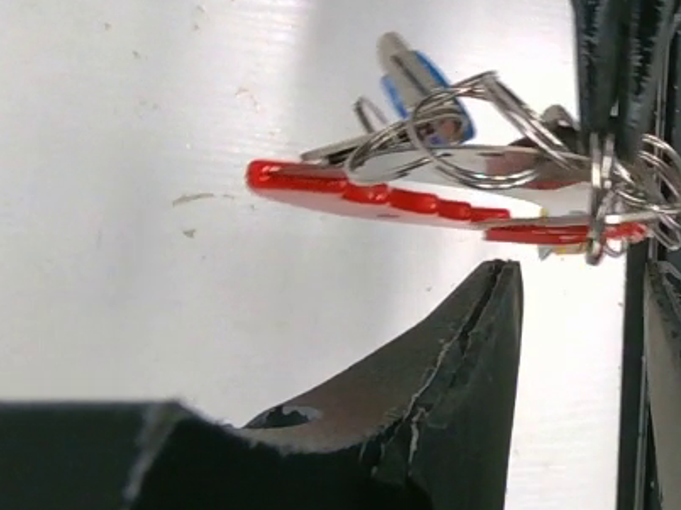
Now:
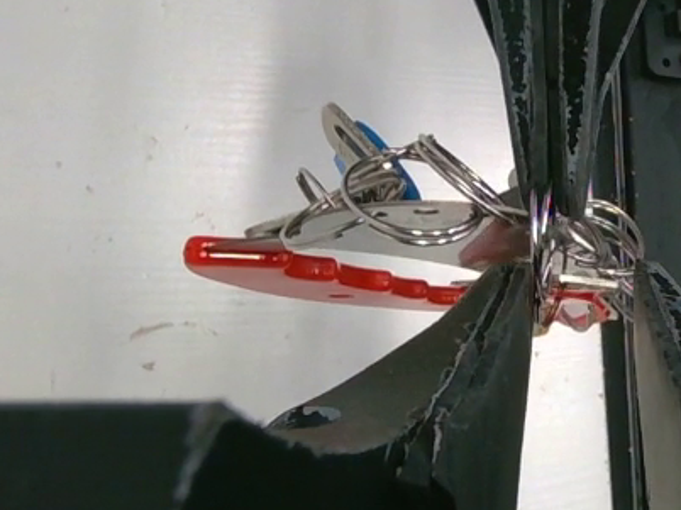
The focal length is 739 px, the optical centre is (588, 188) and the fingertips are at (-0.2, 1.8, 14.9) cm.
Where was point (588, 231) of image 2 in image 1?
[639, 170]
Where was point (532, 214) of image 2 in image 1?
[593, 160]
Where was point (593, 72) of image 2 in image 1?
[666, 21]
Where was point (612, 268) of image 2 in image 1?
[656, 205]
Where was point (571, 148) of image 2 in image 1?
[636, 95]
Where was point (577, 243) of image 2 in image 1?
[627, 183]
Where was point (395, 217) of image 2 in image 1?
[459, 158]
